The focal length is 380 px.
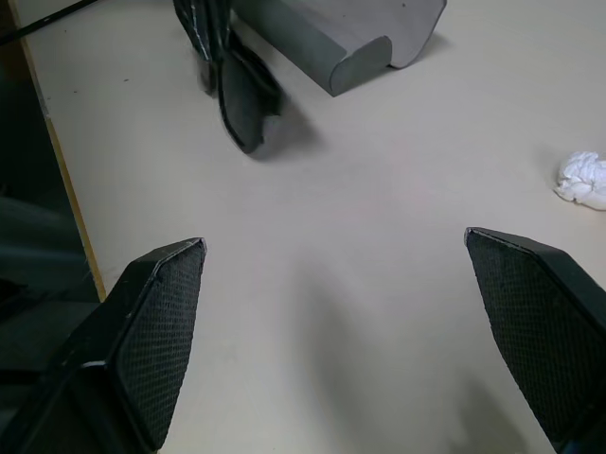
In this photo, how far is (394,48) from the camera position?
0.991ft

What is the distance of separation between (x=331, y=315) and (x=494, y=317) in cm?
9.8

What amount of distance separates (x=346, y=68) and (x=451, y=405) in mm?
219

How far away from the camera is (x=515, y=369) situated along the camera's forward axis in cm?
7.8

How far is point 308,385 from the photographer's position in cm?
16.0

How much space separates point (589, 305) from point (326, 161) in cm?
18.7

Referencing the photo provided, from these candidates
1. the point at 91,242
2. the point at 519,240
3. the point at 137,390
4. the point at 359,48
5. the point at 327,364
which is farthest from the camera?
the point at 359,48

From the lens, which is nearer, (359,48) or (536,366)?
(536,366)

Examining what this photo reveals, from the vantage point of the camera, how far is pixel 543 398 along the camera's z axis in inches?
2.73

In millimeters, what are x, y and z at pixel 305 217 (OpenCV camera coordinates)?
(3, -5, 212)

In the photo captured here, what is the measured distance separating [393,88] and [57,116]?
0.801 feet

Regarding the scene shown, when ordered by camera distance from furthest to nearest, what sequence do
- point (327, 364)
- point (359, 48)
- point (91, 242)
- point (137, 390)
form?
point (359, 48), point (91, 242), point (327, 364), point (137, 390)

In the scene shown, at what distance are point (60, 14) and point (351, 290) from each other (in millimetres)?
363

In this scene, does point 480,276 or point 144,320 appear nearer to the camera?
point 144,320

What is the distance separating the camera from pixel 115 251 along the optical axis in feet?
0.661

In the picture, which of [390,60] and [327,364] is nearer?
[327,364]

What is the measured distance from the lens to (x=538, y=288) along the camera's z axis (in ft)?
0.232

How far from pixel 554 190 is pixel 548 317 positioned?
19.7 centimetres

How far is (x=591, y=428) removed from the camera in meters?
0.059

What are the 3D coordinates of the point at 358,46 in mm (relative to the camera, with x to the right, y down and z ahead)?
(42, -127, 264)

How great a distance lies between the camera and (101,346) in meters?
0.056

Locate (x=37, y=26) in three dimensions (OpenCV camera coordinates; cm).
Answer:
(-22.8, -17.4, 32.2)

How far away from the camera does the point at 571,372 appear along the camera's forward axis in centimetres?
6.3
